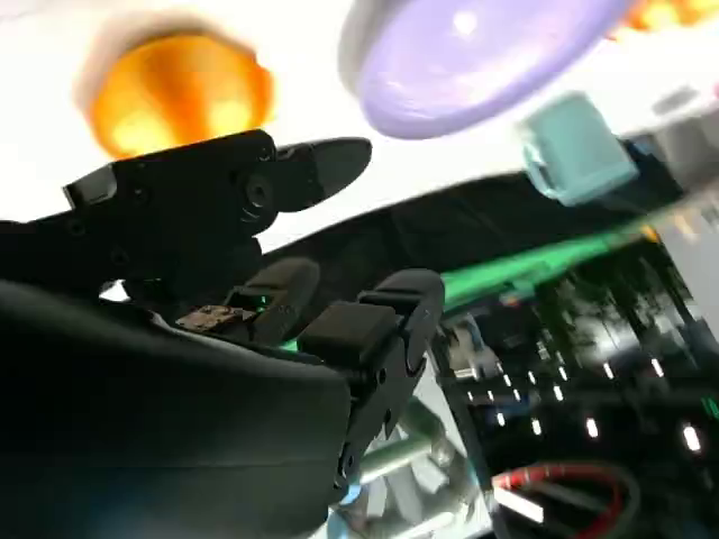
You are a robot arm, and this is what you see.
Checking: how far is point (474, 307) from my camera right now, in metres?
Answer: 1.398
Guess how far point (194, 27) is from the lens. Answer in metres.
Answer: 0.215
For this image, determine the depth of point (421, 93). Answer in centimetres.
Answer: 33.2
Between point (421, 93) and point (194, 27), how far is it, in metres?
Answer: 0.174
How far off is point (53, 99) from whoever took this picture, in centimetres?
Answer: 22.7
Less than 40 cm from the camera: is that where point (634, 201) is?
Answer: Nope
